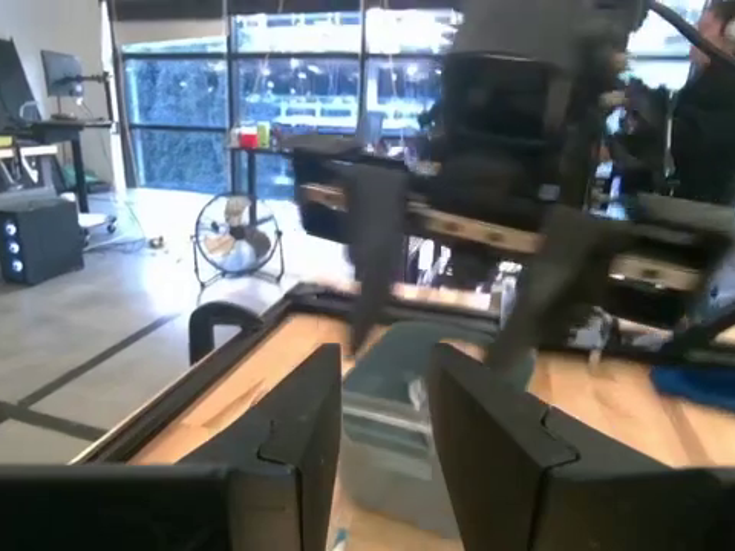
Of the spot at 169,245 and the spot at 570,248, the more remote from the camera is the spot at 169,245.
Measured from the camera, the spot at 585,124 is 0.6 feet away.
From the lens, the spot at 60,435 is about 5.8 feet away.
Between the spot at 411,328 and the spot at 62,294, the lens is nearest to the spot at 411,328.
From the lens, the spot at 129,135 is about 16.5 feet away.
